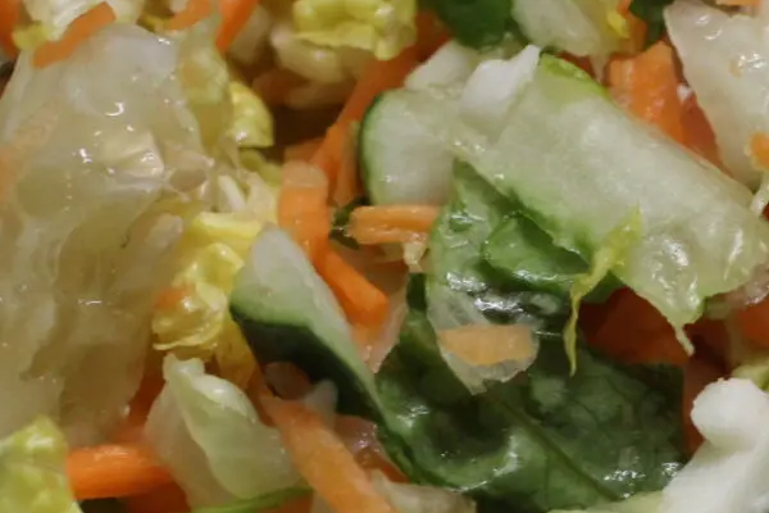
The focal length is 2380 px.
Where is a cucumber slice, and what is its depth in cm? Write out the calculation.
Pixel: (622, 193)
Opposite edges: (472, 89), (767, 280)
Size in the image = sqrt((767 - 472)^2 + (280 - 89)^2) = 351 px
Real size: about 3.2 cm
Depth = focal length * real size / size in the image = 2380 * 3.2 / 351 = 21.7 cm
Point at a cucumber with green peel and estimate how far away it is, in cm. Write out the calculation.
Pixel: (300, 321)
Opposite edges: (250, 255), (373, 417)
Size in the image = sqrt((373 - 250)^2 + (417 - 255)^2) = 203 px
Real size: about 1.8 cm
Depth = focal length * real size / size in the image = 2380 * 1.8 / 203 = 21.1 cm
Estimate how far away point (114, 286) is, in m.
0.22
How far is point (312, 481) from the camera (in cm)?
20.8
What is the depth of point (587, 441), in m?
0.22
